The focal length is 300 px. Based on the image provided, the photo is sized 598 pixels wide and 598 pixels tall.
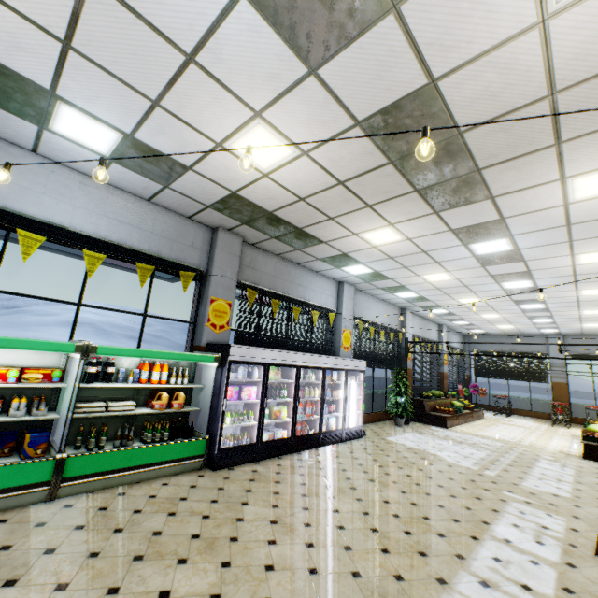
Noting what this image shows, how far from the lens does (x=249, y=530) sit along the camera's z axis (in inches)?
145

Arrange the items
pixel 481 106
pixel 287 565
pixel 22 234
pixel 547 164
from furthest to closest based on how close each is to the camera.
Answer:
pixel 22 234 → pixel 547 164 → pixel 481 106 → pixel 287 565

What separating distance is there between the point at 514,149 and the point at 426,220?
207 centimetres

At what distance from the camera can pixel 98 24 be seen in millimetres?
2820

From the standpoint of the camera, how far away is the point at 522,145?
12.5 feet

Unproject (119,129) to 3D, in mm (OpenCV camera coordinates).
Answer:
(-2498, -2355, 4152)

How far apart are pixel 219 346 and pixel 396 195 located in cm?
444

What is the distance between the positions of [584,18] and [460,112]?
3.62 ft

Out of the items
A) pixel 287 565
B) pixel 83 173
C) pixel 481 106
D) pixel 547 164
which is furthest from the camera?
pixel 83 173

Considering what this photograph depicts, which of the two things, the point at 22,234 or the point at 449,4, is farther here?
the point at 22,234

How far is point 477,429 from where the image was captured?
12336mm

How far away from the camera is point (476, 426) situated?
13008 mm

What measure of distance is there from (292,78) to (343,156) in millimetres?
1359

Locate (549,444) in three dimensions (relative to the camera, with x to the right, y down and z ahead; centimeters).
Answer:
(885, 513, 1055)

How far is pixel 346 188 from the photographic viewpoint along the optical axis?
5.07 m

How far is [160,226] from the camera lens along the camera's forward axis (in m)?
6.24

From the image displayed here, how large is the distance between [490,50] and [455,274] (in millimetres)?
6936

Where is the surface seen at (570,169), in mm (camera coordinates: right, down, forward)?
(3787, -1806, 4172)

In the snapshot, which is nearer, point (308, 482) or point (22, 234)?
point (22, 234)

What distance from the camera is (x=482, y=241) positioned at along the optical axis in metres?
6.60

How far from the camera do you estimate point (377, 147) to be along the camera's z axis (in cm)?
407

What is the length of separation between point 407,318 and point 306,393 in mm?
8435

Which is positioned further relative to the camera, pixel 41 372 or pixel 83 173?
pixel 83 173
